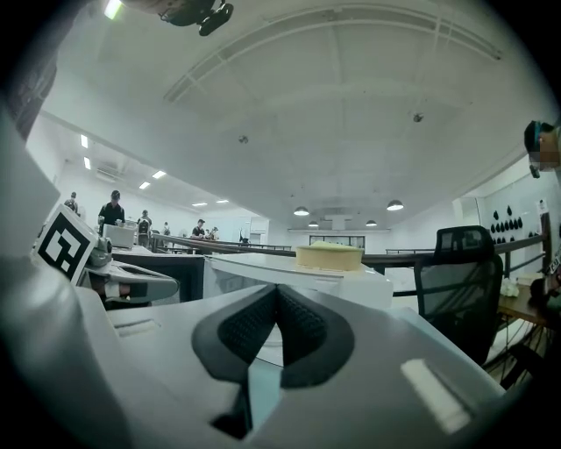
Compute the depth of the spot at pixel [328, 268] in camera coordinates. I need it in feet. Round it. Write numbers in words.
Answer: One foot
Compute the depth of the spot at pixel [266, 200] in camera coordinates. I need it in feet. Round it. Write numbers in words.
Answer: Sixteen feet
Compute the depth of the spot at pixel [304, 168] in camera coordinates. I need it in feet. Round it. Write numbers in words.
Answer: Twelve feet
